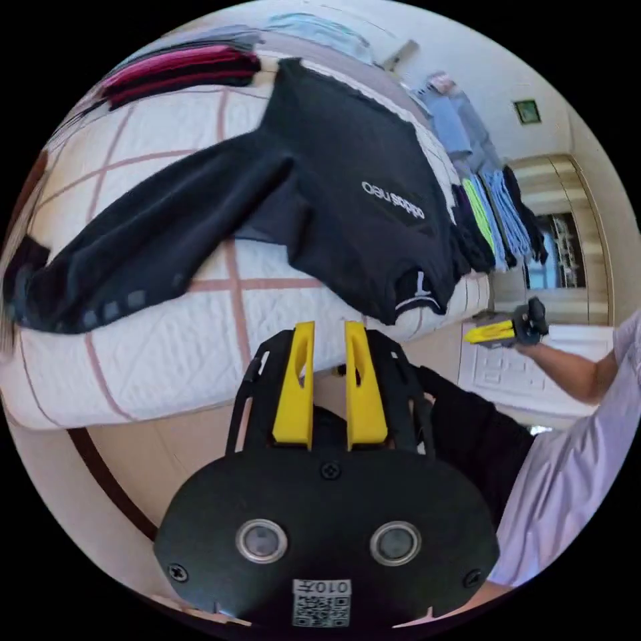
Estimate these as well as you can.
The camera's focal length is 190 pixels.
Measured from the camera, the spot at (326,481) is 4.3 cm away.
